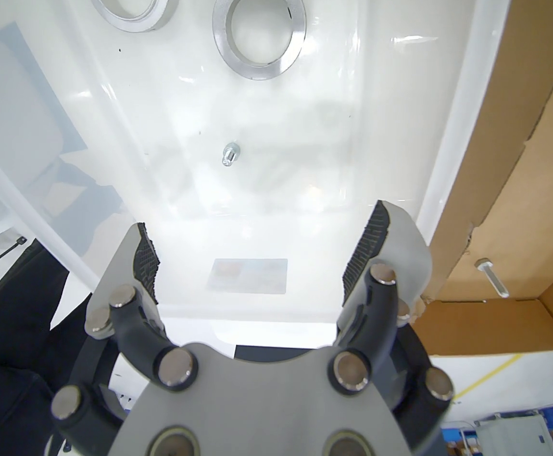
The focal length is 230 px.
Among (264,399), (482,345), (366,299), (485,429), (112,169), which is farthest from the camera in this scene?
(485,429)

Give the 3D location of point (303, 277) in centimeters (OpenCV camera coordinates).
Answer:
(1.7, 3.5, 16.8)

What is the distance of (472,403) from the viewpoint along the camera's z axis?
3.28m

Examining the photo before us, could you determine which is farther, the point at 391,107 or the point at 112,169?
the point at 112,169

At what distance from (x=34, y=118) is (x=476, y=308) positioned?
1.607ft

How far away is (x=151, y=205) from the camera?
0.728 ft

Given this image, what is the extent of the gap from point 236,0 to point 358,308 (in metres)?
0.16

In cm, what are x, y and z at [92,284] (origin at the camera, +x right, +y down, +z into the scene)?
(-12.2, 3.8, 14.7)

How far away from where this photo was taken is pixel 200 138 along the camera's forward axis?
0.17 m

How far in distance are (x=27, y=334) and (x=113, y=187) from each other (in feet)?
2.12

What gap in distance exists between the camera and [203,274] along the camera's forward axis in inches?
7.14

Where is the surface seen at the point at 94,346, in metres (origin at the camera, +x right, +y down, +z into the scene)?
(-0.061, 0.040, 0.074)

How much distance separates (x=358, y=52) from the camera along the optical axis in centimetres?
12.9

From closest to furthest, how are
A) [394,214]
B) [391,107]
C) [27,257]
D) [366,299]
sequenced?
1. [366,299]
2. [394,214]
3. [391,107]
4. [27,257]

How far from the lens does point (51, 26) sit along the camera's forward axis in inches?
4.73

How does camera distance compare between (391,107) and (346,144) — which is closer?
(391,107)

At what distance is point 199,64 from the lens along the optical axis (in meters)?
0.14

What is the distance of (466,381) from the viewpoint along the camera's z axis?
2698 mm

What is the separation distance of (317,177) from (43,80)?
0.22 metres

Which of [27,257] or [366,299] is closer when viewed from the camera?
[366,299]

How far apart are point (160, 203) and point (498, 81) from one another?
0.26 meters

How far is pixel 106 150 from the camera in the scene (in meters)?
0.18

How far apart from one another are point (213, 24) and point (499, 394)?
184.60 inches
